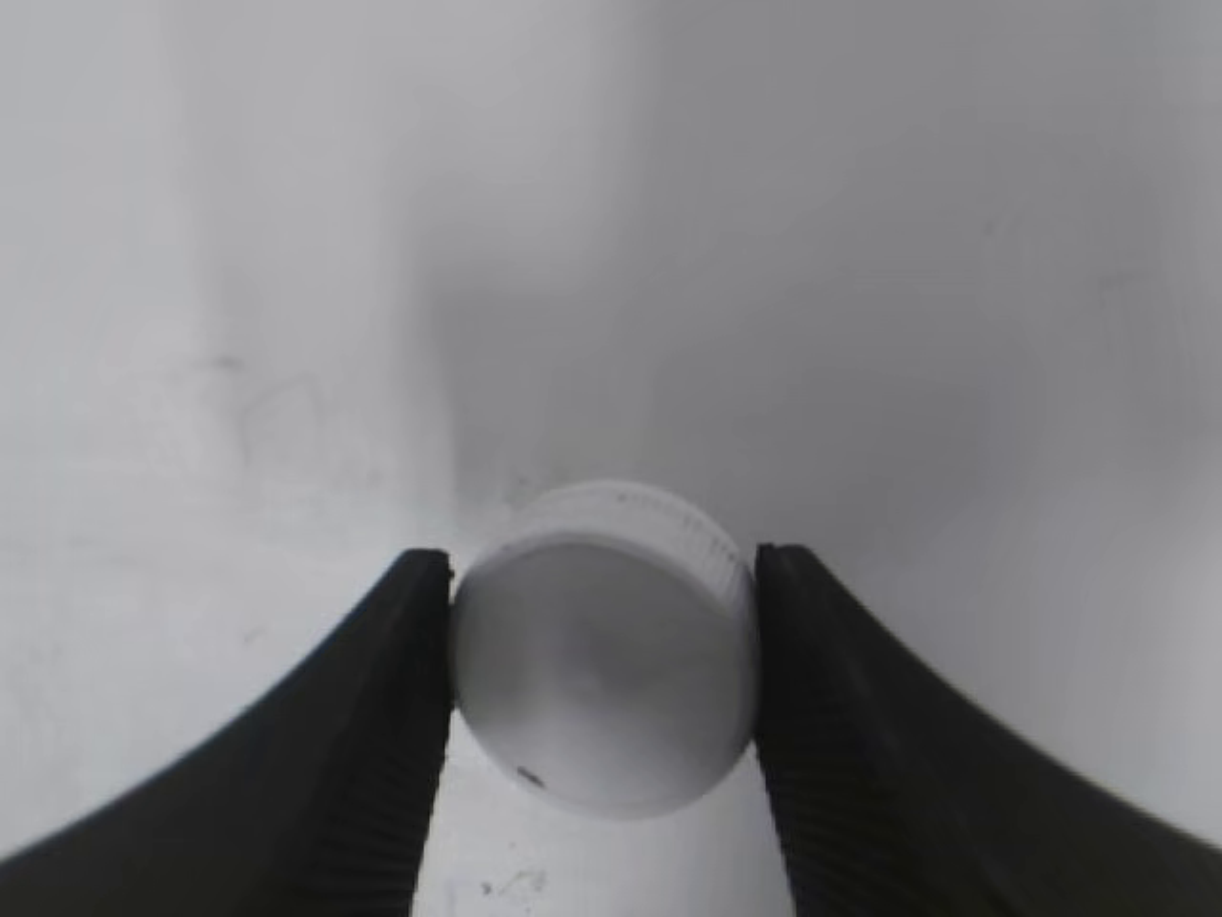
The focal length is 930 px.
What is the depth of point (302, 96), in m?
0.12
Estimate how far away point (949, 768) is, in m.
0.07
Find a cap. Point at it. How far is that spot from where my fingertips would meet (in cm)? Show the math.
Where the fingertips would meet: pixel (606, 620), depth ≈ 12.1 cm
Cap: pixel (606, 631), depth ≈ 11.2 cm
Forward = object depth - fingertip depth = 11.2 - 12.1 = -0.9 cm
Right of the fingertips ≈ 0.0 cm
Down from the fingertips ≈ -0.1 cm
Straight-line distance = sqrt(forward^2 + right^2 + down^2) = sqrt((-0.9)^2 + 0.0^2 + (-0.1)^2) = 0.9 cm
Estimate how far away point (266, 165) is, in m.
0.13
